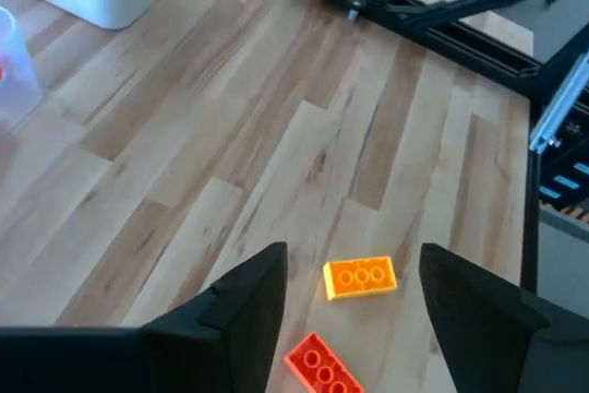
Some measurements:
**Question:** Left or right: which way does the white bin at 9,97 travel to reach the orange block at 358,277 in this shot?
**Answer:** right

**Question:** Is the orange block at 358,277 too wide for fingers limited to a 2 cm opening? (Y/N)
**Answer:** Y

**Question:** If the white bin at 9,97 is your reference, is the orange block at 358,277 up or down in this image?
**Answer:** down

